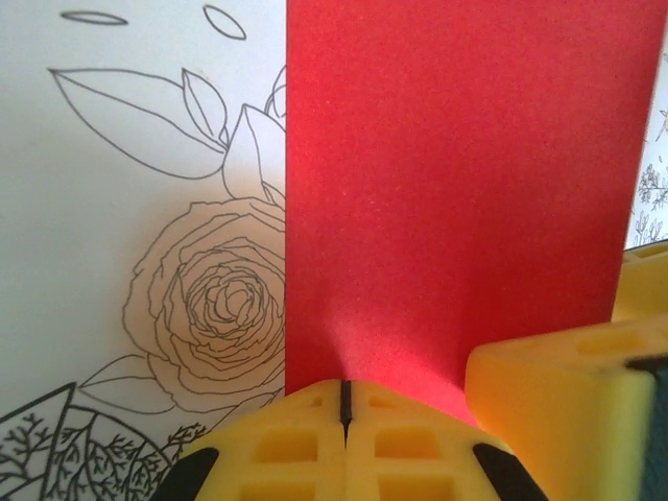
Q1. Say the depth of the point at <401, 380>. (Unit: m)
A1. approx. 0.098 m

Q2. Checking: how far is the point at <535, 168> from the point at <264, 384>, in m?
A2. approx. 0.078 m

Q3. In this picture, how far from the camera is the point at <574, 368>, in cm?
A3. approx. 6.5 cm

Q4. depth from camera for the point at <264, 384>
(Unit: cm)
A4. approx. 8.3 cm

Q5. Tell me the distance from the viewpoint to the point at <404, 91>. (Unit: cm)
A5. approx. 8.4 cm

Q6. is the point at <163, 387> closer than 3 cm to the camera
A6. no

